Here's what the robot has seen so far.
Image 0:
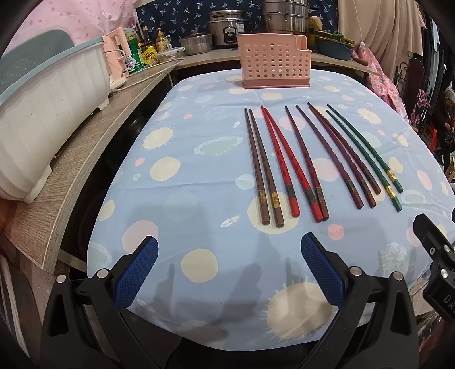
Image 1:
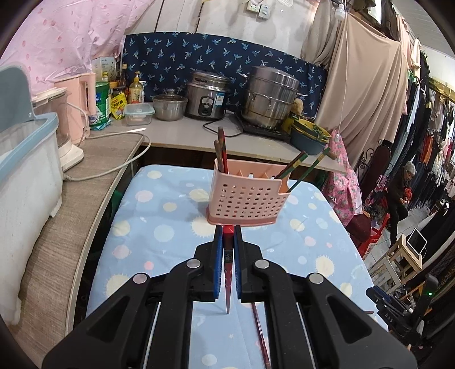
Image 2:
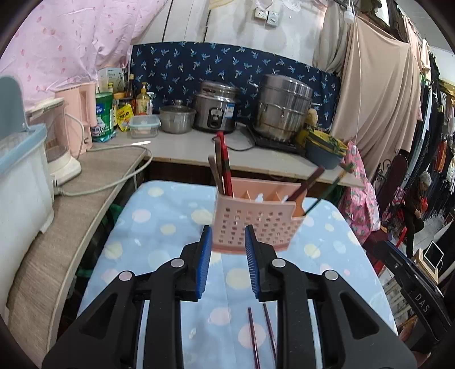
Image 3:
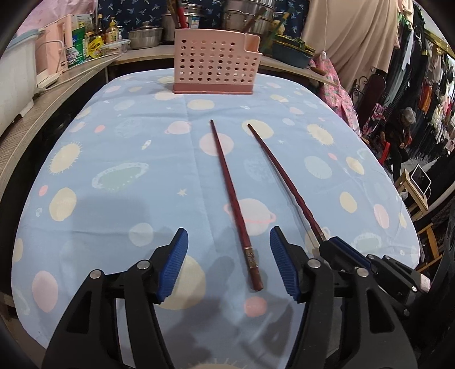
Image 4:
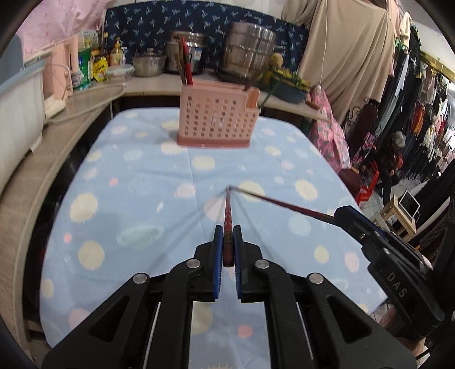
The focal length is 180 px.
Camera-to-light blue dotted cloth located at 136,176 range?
30.1 centimetres or so.
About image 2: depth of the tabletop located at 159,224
Roughly 37.6 centimetres from the viewpoint.
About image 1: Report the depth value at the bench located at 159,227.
Close to 36.5 centimetres.
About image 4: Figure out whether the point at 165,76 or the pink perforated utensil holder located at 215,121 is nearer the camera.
That's the pink perforated utensil holder located at 215,121.
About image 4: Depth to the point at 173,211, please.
Around 26.9 centimetres.
